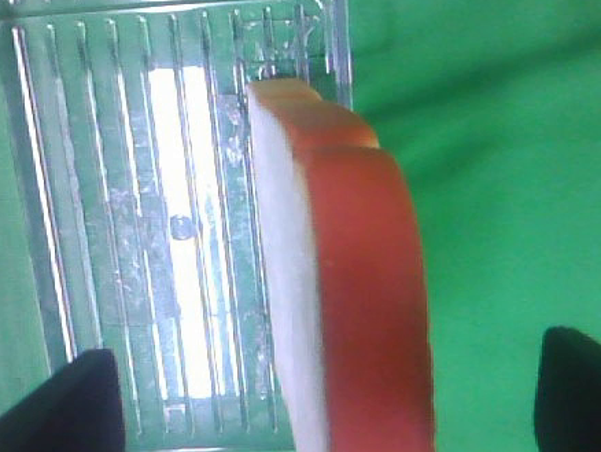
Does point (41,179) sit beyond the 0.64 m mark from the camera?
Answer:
Nope
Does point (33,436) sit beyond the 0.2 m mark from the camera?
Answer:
Nope
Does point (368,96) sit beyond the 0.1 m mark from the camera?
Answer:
Yep
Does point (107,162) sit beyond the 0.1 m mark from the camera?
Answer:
Yep
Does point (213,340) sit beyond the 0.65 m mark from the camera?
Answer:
Nope
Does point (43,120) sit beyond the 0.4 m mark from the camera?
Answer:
Nope
